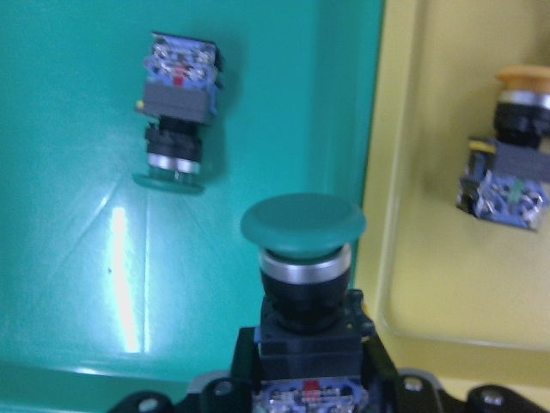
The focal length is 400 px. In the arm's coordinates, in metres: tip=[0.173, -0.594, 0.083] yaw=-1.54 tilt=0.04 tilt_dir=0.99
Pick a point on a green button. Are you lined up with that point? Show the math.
Green button: pixel (298, 225)
Where the gripper would land: (306, 351)
Offset right in the picture: about -0.002 m
Offset up in the picture: about 0.054 m
Picture right, in the arm's axes = (cos(yaw), sin(yaw)) = (cos(-1.54), sin(-1.54)) = (0.031, -1.000)
Picture up, in the arm's axes = (-sin(yaw), cos(yaw)) = (1.000, 0.031)
Move = offset right * picture right + offset up * picture up = -0.002 * (0.031, -1.000) + 0.054 * (1.000, 0.031) = (0.054, 0.004) m
Target = tip + move = (0.173, -0.594) + (0.054, 0.004) = (0.227, -0.590) m
Length of the move = sqrt(0.054^2 + 0.004^2) = 0.054 m
Lined up (within 0.02 m)? 0.054 >= 0.02, so no
